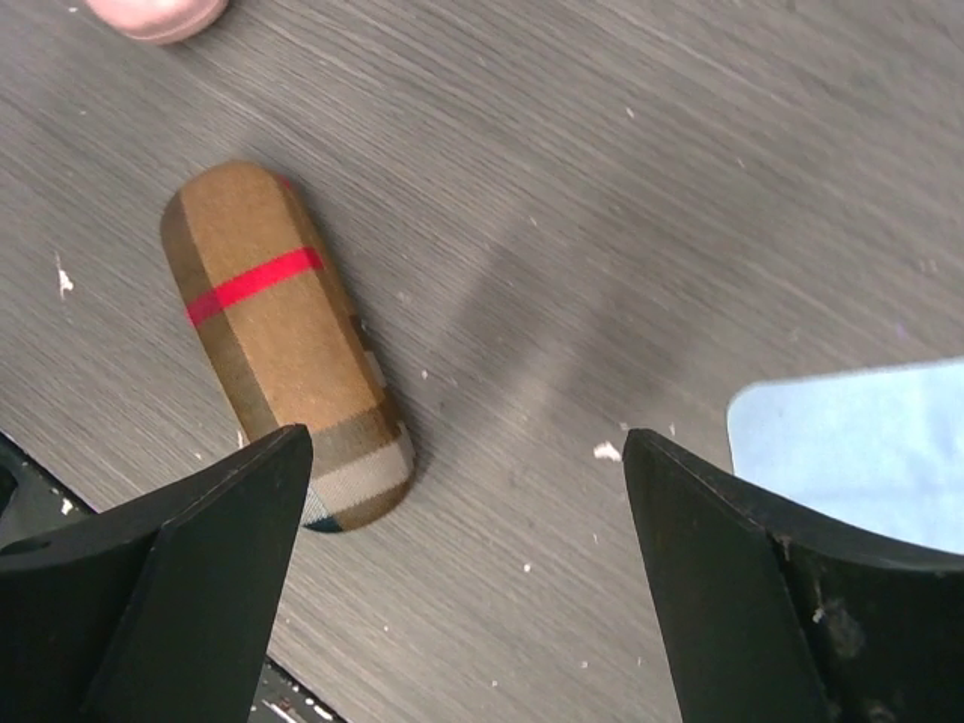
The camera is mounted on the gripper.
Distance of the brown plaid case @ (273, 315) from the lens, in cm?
around 22.9 centimeters
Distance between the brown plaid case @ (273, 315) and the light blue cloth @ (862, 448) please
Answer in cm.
around 22.7 centimeters
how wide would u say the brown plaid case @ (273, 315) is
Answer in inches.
around 2.3 inches
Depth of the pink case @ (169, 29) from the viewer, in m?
around 0.241 meters
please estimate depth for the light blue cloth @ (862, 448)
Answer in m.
around 0.216 meters
